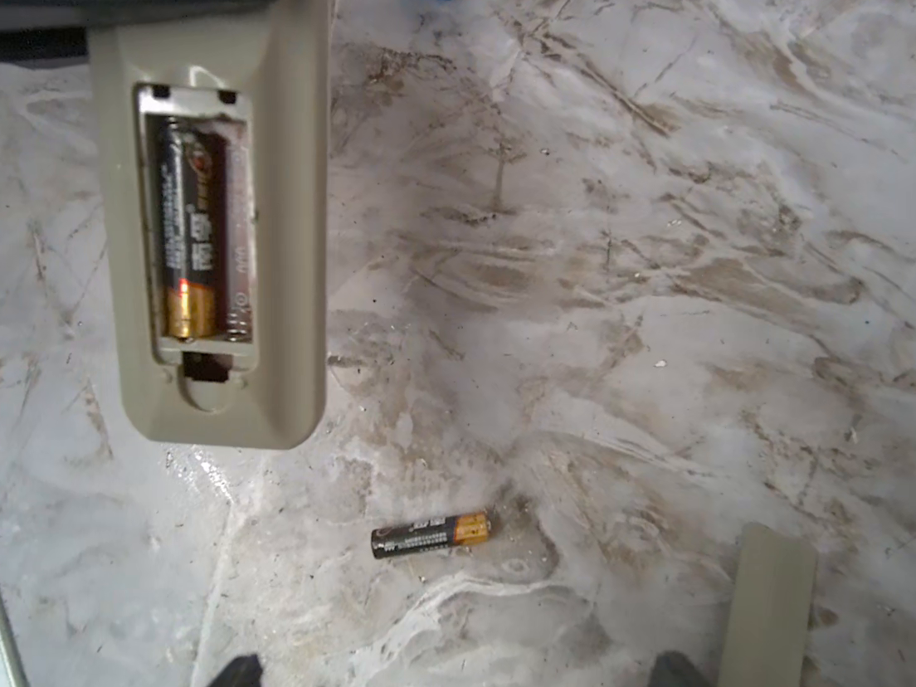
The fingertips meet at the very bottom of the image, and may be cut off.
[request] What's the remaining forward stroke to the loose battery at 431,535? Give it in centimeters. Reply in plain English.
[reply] Depth-wise, along the approach, the loose battery at 431,535 lies in front of the fingers by 9.2cm.
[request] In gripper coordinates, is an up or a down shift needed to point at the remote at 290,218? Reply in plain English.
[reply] In gripper coordinates, the vertical direction toward the remote at 290,218 is up.
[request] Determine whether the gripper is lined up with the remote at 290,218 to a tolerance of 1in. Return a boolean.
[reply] false
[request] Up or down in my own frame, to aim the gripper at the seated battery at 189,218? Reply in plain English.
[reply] To aim directly at the seated battery at 189,218, the end effector must shift, in its own frame, up.
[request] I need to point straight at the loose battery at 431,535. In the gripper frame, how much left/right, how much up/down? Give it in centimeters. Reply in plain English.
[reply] The in-plane displacement from the gripper axis to the loose battery at 431,535 amounts to 0.7cm left and 5.4cm down.
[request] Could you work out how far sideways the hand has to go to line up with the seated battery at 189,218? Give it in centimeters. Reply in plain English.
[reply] Relative to the jaws, the side-to-side position of the seated battery at 189,218 is 5.8cm left.
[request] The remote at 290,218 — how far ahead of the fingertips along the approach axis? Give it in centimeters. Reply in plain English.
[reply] Along the gripper's pointing direction, the remote at 290,218 lies ahead of the fingertips by 6.3cm.
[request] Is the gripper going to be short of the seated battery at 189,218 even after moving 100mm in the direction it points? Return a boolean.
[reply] false
